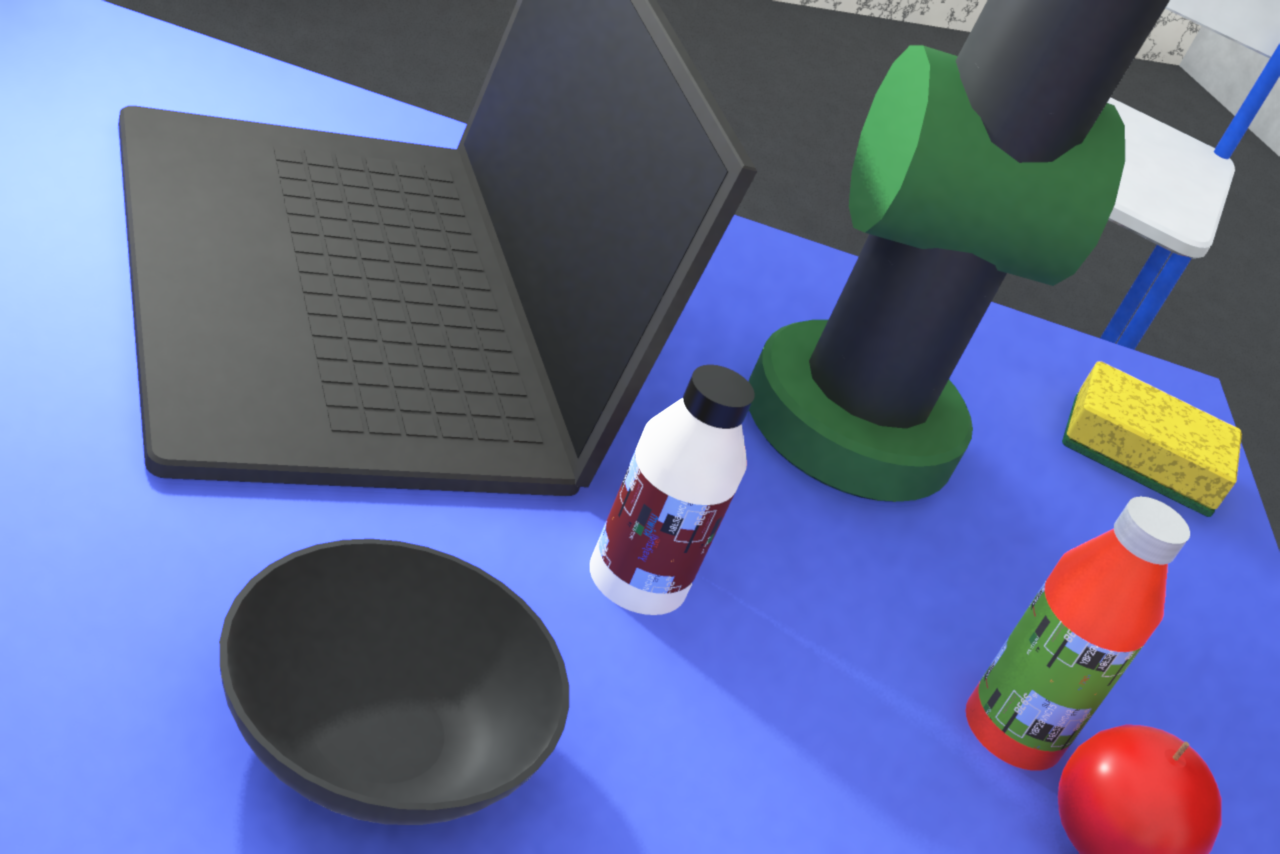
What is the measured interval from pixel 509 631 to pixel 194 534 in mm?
153

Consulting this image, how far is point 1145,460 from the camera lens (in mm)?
1002

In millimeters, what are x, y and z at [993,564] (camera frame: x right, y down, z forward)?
(198, 77, 897)

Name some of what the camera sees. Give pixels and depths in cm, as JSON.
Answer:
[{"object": "bottle", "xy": [1077, 638], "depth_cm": 72.7}]

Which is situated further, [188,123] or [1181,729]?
[188,123]

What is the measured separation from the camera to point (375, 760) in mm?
652

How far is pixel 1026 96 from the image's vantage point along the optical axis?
77.5cm

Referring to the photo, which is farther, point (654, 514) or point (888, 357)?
point (888, 357)

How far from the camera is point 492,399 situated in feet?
2.776

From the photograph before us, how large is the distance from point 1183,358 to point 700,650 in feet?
8.314

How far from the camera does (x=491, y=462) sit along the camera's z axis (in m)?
0.808

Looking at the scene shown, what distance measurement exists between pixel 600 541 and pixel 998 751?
0.716 feet

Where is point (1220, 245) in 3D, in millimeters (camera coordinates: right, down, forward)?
(1293, -404, 3558)

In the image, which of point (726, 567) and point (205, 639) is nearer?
point (205, 639)

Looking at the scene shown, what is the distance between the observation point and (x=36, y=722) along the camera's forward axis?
0.620 m

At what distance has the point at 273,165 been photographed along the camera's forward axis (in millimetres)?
956

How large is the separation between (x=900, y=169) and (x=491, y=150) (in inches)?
11.46

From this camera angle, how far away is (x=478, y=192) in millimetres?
997
